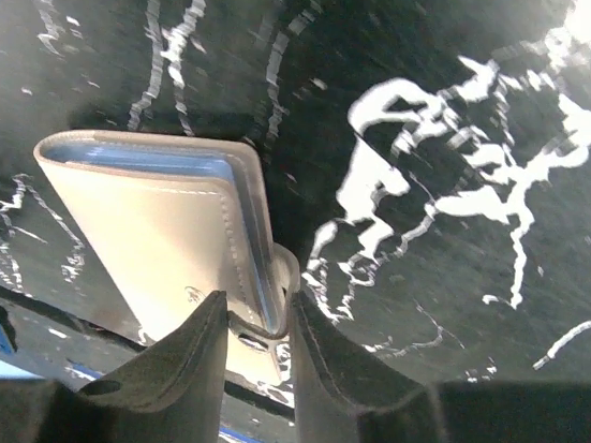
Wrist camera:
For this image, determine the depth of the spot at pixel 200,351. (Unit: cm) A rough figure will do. About 10 centimeters
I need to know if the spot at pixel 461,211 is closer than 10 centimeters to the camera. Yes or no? No
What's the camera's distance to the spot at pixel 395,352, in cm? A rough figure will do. About 20 centimeters
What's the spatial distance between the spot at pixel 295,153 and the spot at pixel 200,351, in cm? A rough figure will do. About 7 centimeters
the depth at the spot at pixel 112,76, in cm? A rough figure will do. About 14 centimeters
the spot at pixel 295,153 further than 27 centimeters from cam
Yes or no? No
